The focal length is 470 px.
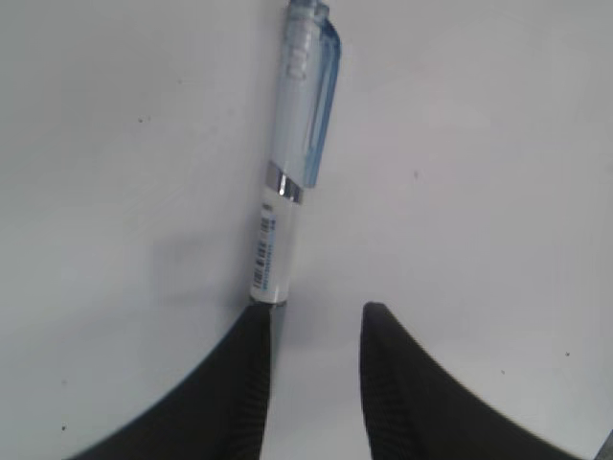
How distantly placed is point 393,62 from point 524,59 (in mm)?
38

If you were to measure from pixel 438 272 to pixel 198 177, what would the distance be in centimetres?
8.0

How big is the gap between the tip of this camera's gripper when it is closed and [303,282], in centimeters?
2.9

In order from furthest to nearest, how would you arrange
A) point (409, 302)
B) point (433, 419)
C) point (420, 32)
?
point (409, 302)
point (420, 32)
point (433, 419)

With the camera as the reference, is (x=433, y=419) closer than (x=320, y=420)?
Yes

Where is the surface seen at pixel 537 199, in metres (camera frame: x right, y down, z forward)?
(0.071, -0.004, 0.146)

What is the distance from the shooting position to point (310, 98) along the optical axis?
0.13 metres

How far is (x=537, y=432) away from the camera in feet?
0.55

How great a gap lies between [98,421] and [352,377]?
0.08 meters

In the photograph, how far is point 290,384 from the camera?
0.511 feet

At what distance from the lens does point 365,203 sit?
142mm

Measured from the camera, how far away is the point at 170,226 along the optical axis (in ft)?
0.46

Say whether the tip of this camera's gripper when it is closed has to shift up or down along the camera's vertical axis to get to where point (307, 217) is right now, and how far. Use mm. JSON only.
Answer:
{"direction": "up", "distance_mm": 31}

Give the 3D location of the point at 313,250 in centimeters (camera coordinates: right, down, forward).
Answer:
(0.2, 1.1, 14.5)

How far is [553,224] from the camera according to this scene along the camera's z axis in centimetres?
14.9

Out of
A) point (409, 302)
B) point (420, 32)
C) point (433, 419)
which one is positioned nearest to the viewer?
point (433, 419)

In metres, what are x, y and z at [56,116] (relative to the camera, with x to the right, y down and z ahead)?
(-0.068, -0.026, 0.129)

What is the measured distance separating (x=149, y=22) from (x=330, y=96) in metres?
0.05

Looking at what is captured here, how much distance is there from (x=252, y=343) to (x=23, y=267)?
85 millimetres

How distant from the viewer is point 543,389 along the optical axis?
0.16 meters

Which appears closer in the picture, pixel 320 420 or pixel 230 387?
pixel 230 387

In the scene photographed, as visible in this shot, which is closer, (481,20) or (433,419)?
(433,419)

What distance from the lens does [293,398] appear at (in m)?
0.16

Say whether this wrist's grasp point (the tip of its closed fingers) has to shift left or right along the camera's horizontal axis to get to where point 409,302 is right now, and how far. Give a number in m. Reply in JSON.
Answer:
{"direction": "right", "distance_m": 0.031}

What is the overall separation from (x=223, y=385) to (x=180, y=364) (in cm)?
7.7

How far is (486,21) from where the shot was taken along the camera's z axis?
13.2cm

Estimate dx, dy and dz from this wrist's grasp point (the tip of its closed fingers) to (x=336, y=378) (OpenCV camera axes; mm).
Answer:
(8, 22, 36)
